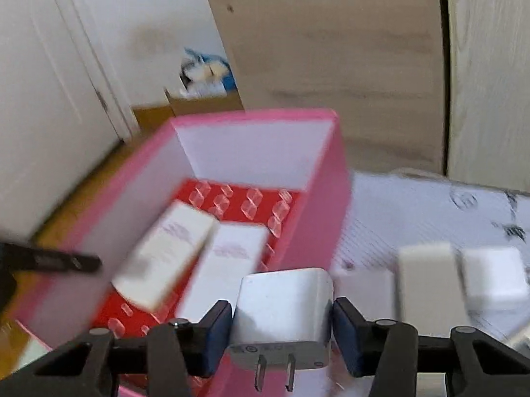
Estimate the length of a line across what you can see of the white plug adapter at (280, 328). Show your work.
Physical size ≈ 3.5 cm
Endpoints: (231, 325), (330, 332)
Apparent size = √((330 - 231)² + (332 - 325)²) = 99 px
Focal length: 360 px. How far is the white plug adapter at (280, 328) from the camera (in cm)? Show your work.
Depth = focal length · physical size / apparent size = 360 · 3.5 / 99 = 12.7 cm
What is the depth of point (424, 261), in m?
0.296
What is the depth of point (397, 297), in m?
0.288
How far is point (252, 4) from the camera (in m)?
0.611
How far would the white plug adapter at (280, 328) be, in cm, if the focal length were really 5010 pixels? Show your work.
Depth = focal length · physical size / apparent size = 5010 · 3.5 / 99 = 177.1 cm
